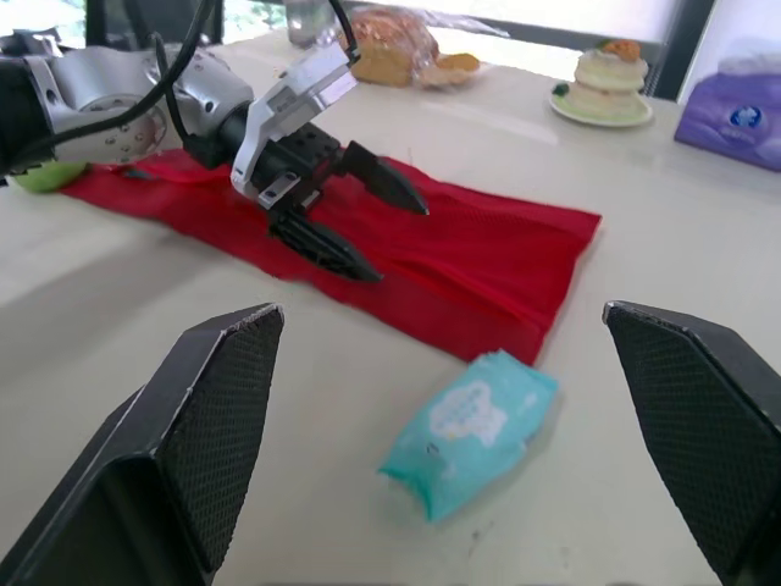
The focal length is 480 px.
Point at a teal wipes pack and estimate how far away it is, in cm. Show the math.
Pixel: (467, 438)
Endpoints: (438, 395), (508, 470)
Apparent span = sqrt((508 - 438)^2 + (470 - 395)^2) = 103 px
Real span ≈ 4.9 cm
Depth = focal length * real span / apparent span = 480 * 4.9 / 103 = 22.8 cm
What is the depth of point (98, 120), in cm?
28.5
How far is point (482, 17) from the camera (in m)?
0.797
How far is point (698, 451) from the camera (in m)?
0.071
